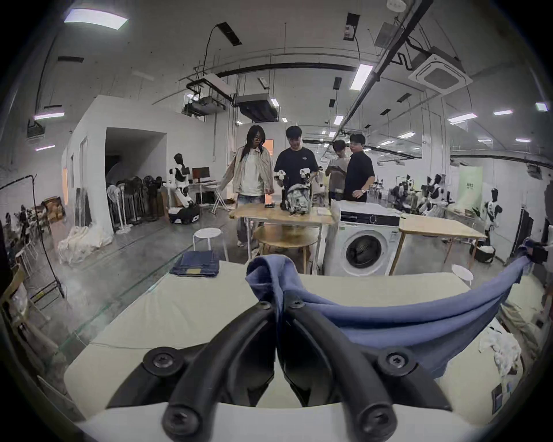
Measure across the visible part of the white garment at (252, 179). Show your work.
True size ≈ 51.3 cm
Endpoints: (252, 152), (252, 195)
Apparent size = 195 − 152 = 43 px
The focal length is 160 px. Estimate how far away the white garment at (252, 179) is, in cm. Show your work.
Distance from the camera = focal length × true size ÷ apparent size = 160 × 51.3 ÷ 43 = 190.9 cm
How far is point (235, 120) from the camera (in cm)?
550.3
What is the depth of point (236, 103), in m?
4.181
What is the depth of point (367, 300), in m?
0.664
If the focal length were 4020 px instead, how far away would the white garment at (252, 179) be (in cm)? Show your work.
Distance from the camera = focal length × true size ÷ apparent size = 4020 × 51.3 ÷ 43 = 4796.0 cm
